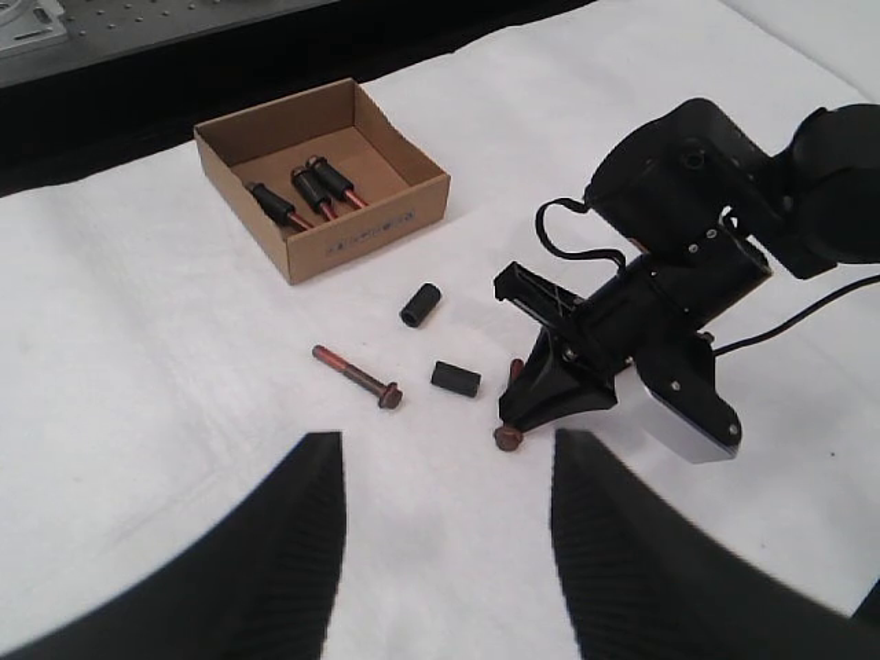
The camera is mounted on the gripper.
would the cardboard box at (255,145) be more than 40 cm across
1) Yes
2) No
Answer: 2
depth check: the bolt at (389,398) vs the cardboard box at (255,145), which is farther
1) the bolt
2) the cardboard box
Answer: 2
